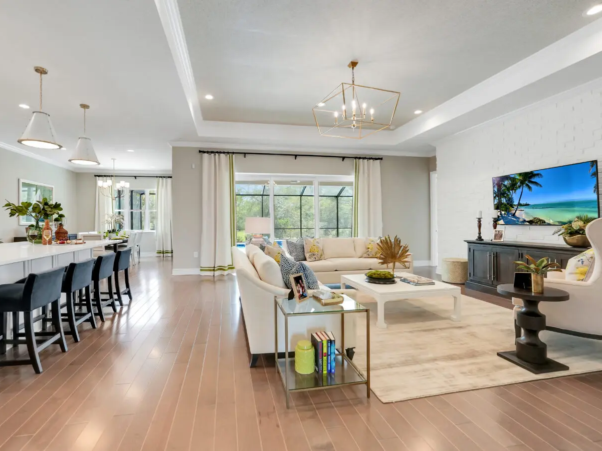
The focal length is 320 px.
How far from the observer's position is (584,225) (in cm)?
387

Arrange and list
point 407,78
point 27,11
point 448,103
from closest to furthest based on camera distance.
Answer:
point 27,11, point 407,78, point 448,103

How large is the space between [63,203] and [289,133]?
6.73 meters

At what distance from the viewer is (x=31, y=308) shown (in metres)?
2.09

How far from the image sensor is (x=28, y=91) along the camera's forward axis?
371cm

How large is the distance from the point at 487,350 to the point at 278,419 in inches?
76.0

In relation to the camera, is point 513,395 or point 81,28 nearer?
point 513,395

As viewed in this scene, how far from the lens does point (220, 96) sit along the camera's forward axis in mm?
4804

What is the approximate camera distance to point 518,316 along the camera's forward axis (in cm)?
256

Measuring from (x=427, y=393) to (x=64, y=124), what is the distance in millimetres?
6180

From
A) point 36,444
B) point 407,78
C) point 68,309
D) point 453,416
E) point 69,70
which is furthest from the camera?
point 407,78

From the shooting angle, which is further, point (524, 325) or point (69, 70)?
point (69, 70)

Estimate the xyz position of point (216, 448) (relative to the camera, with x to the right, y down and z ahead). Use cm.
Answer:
(-42, 108, 153)

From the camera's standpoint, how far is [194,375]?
2.25 meters

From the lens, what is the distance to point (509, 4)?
9.82 feet

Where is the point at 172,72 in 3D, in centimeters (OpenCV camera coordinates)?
(-143, -168, 341)

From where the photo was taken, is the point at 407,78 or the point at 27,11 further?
the point at 407,78

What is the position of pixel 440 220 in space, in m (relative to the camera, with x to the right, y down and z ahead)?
(2.79, -0.11, 6.71)

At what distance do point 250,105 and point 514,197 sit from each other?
4.32 meters

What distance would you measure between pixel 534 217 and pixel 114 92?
5.87m

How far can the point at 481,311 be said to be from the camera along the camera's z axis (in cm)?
393

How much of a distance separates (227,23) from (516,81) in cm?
361

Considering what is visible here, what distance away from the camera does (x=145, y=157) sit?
7.78m
